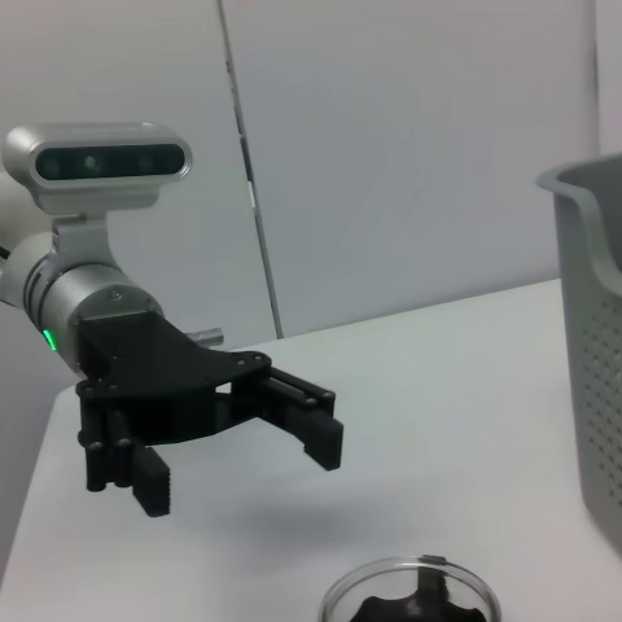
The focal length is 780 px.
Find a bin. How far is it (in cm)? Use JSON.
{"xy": [612, 325], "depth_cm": 36.1}
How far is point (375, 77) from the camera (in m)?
0.762
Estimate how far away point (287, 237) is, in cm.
80.1
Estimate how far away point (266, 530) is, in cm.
49.4
